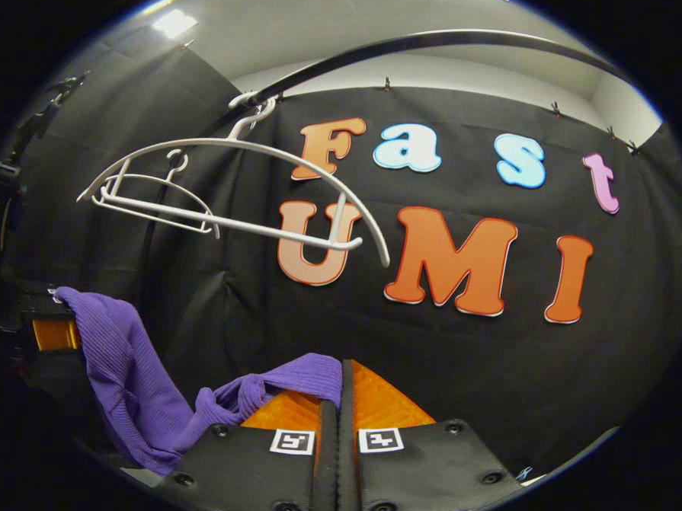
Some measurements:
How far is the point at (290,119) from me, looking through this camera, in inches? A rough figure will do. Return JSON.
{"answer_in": 44}
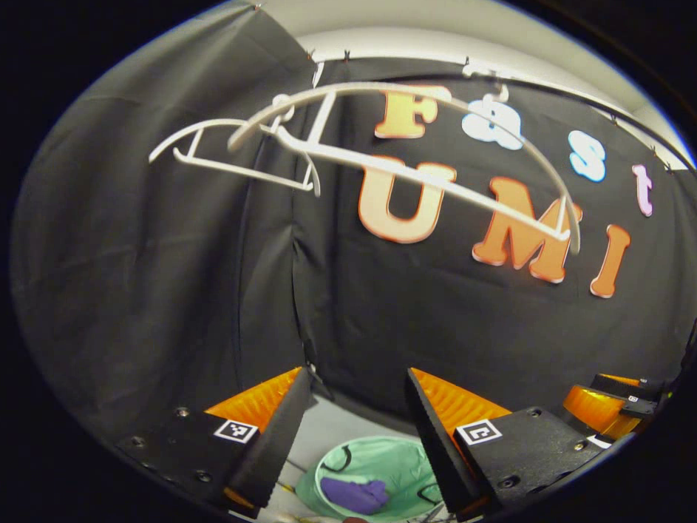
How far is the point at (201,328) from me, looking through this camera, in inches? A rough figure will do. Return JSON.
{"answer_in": 23}
